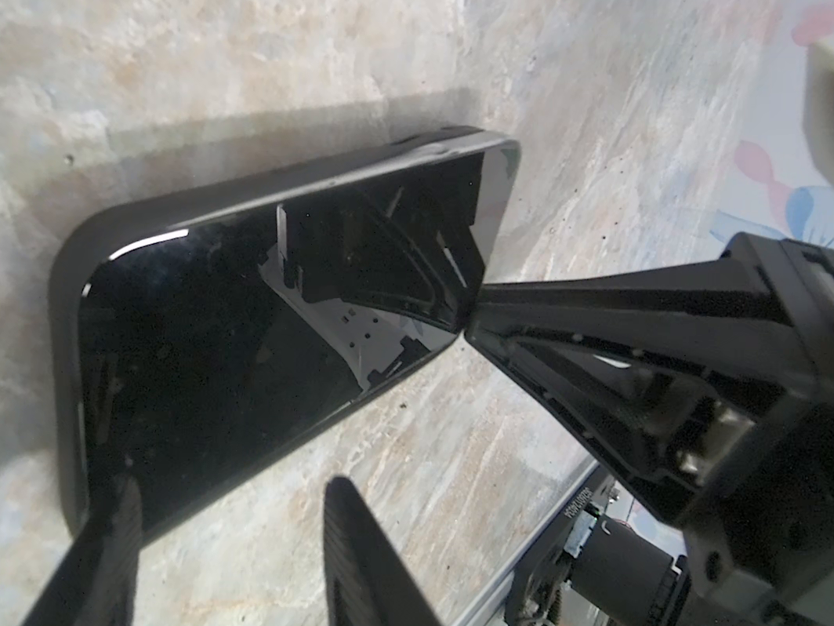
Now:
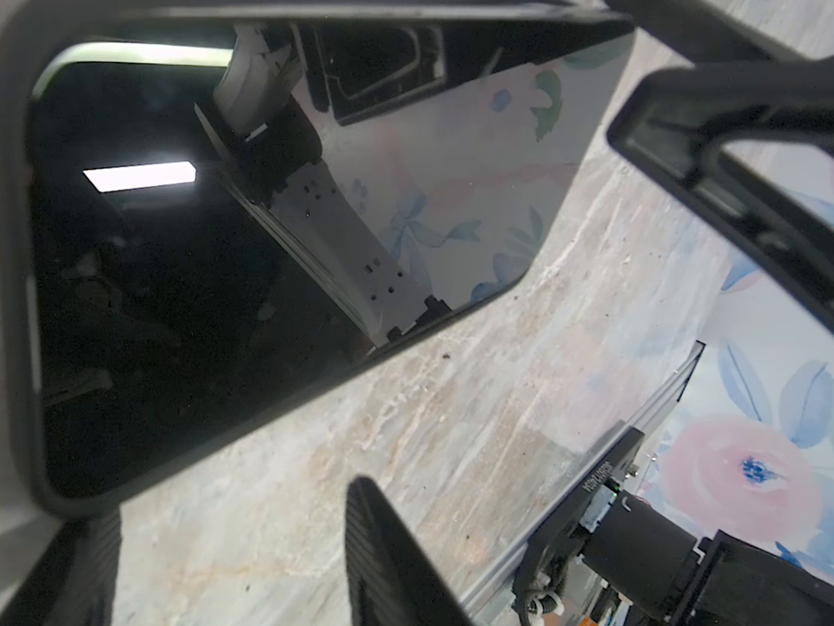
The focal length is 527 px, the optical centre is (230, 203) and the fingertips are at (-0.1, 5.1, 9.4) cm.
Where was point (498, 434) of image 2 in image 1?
[465, 469]
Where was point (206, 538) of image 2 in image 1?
[205, 575]
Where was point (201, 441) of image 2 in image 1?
[198, 493]
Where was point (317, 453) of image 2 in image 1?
[295, 497]
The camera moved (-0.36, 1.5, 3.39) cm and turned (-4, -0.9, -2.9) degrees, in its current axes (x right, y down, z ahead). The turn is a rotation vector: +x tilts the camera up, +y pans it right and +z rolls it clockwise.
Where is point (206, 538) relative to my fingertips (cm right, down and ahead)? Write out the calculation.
Same point in image 1: (205, 575)
Lens distortion: small, but non-square pixels can throw off triangulation
Depth: about 12.0 cm
Right of the camera: about -0.5 cm
Down from the camera: about 7.1 cm
Offset = (right, down, depth) - fingertips = (-0.5, 7.1, 12.0) - (-0.1, 5.1, 9.4) = (-0.4, 2.0, 2.6) cm
Between the fingers? no
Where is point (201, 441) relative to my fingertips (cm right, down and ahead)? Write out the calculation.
Same point in image 1: (198, 493)
Lens distortion: small
Without the rotation = (198, 493) rotated by (4, 0.9, 2.9) degrees = (194, 445)
Shift in x = 194 - 201 = -7 px, too small to triangulate
Depth: about 9.1 cm
Right of the camera: about -0.5 cm
Down from the camera: about 3.8 cm
Offset = (right, down, depth) - fingertips = (-0.5, 3.8, 9.1) - (-0.1, 5.1, 9.4) = (-0.4, -1.3, -0.3) cm
Between the fingers? maybe
